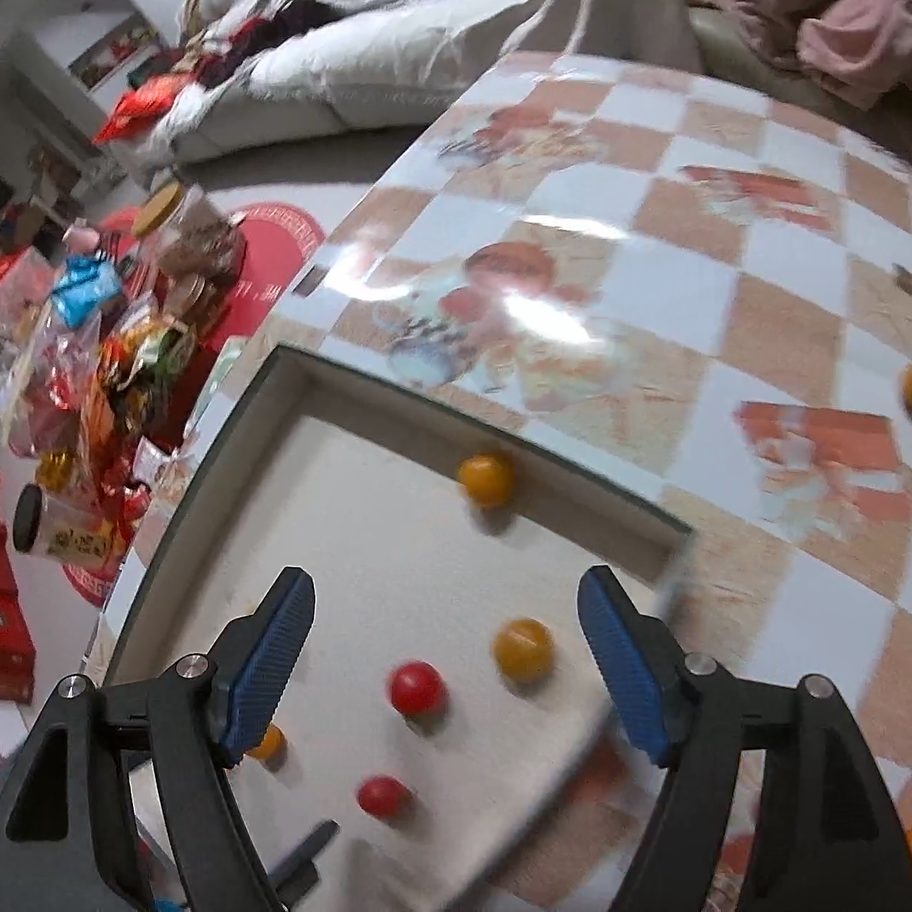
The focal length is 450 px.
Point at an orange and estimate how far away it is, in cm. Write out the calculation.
Position in the image: (486, 475)
Opposite edges: (459, 481), (514, 481)
Span in the image = 514 − 459 = 55 px
True span ≈ 2.1 cm
Depth = focal length × true span ÷ span in the image = 450 × 2.1 ÷ 55 = 17.2 cm
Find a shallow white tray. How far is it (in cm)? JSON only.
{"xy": [331, 469], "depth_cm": 21.8}
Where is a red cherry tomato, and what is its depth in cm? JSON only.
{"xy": [417, 688], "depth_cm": 15.1}
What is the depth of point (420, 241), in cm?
25.6
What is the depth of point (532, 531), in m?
0.178
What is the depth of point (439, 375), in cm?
21.8
